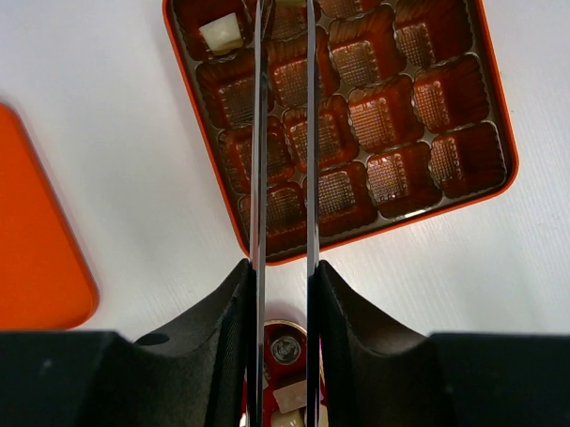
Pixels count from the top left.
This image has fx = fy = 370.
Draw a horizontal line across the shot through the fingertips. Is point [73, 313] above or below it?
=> In the shot, point [73, 313] is below the fingertips.
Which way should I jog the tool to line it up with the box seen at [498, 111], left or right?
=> Right for the box seen at [498, 111].
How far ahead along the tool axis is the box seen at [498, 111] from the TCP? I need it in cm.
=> 11.6 centimeters from the fingertips.
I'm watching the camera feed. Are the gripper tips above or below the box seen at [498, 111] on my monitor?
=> The gripper tips appear below the box seen at [498, 111] in the picture.
